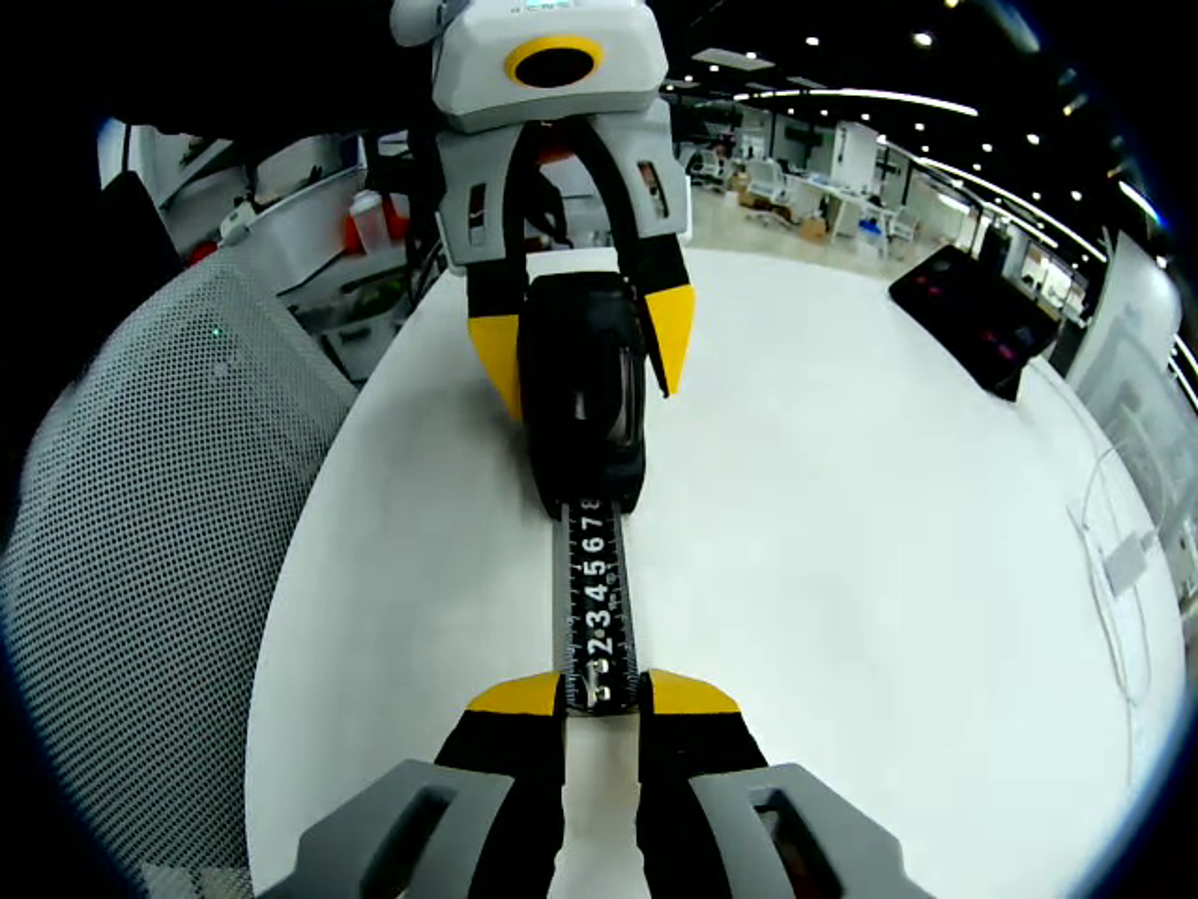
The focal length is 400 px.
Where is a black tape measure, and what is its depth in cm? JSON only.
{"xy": [601, 650], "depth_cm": 12.1}
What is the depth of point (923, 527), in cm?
16.3
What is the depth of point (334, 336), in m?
1.176
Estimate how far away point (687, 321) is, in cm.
15.2
